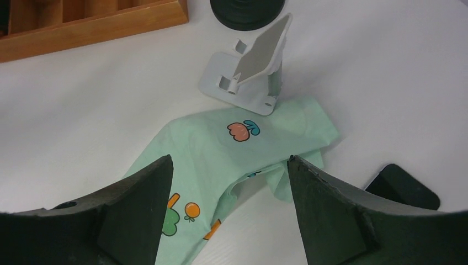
The Euclidean distance from the gripper fingertips to the white folding stand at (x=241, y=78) is 12 cm.
The off-center distance of the dark phone at (x=394, y=186) from the gripper centerline is 19 cm right.
The forward offset of the dark phone at (x=394, y=186) from the gripper's fingertips along the tool axis is 5 cm.
